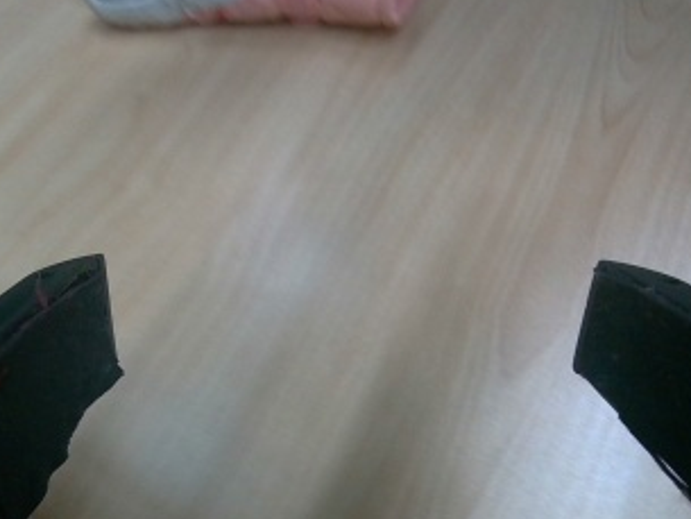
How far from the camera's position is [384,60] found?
263 mm

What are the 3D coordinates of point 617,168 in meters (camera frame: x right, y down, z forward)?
(0.118, -0.039, 0.225)

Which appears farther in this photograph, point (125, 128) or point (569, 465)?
point (125, 128)

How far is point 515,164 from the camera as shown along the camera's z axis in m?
0.23

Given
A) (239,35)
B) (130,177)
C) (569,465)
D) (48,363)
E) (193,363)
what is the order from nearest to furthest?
(48,363), (569,465), (193,363), (130,177), (239,35)

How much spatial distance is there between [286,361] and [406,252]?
0.223ft

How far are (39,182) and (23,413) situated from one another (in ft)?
0.72

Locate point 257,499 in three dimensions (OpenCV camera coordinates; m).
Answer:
(-0.032, 0.085, 0.172)

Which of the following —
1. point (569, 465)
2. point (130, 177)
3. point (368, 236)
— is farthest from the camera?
point (130, 177)

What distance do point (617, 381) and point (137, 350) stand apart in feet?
0.57

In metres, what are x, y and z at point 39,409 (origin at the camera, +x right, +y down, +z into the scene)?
(-0.043, 0.021, 0.065)

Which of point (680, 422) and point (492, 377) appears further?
point (492, 377)

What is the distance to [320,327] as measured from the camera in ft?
0.65

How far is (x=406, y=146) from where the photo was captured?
237 millimetres

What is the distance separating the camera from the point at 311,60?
26.6cm

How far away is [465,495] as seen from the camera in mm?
171

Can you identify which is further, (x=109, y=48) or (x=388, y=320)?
(x=109, y=48)

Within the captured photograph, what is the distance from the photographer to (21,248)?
0.732 ft

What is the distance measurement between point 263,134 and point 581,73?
158 mm

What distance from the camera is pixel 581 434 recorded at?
178 millimetres

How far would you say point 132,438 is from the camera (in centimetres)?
18.2

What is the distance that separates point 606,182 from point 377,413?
14.0cm

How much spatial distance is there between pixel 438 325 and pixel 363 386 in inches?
1.50
